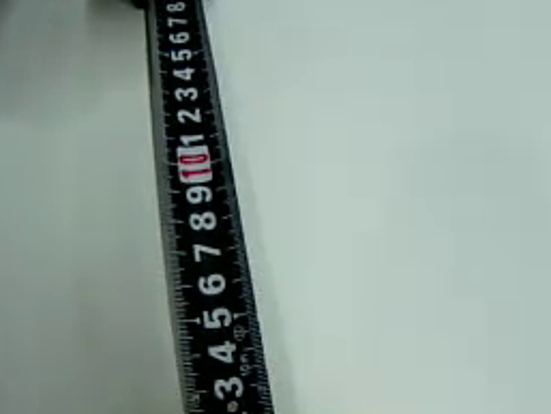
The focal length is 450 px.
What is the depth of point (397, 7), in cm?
17.8
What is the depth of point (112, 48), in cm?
17.6
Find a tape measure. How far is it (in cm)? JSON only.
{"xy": [224, 372], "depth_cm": 11.4}
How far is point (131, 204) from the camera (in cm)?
15.2
